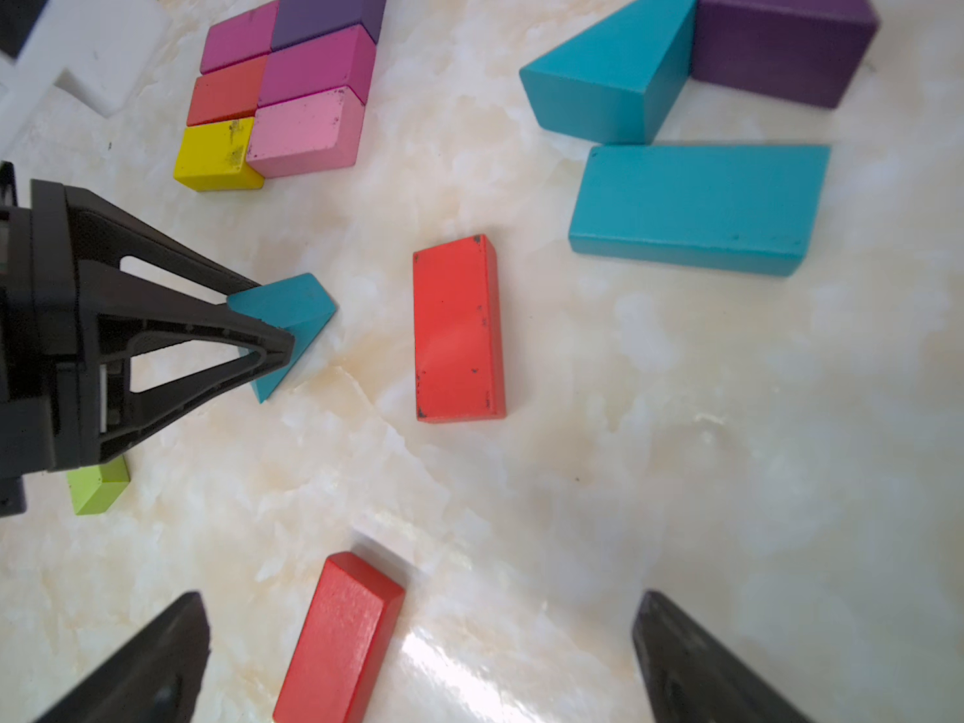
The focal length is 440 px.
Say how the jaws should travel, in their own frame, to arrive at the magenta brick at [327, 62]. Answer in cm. left by 4.6 cm, up by 11.9 cm and forward by 18.6 cm
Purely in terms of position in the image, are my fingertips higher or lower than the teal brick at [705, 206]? lower
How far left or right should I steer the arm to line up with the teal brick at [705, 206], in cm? right by 8.0 cm
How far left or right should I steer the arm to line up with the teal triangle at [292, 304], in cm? left by 5.8 cm
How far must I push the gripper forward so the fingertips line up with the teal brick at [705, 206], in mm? 69 mm
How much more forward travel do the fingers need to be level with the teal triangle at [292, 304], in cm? 12.4 cm
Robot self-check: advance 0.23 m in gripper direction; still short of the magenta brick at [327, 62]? no
